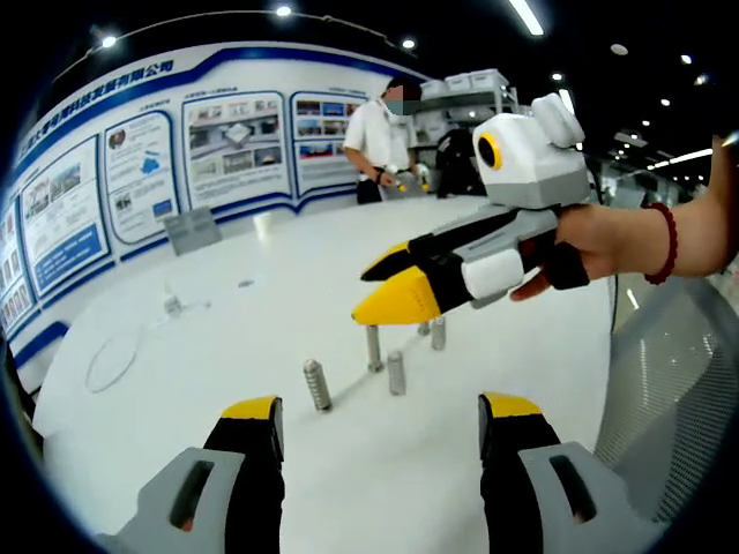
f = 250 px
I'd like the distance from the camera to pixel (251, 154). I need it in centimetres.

approximately 173.0cm

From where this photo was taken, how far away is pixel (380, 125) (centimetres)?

approximately 129.1cm

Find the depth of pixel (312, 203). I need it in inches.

approximately 92.1in

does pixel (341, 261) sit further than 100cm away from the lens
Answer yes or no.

no

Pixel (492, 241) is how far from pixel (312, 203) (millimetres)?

approximately 2455mm

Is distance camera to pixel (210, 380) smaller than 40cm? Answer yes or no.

yes

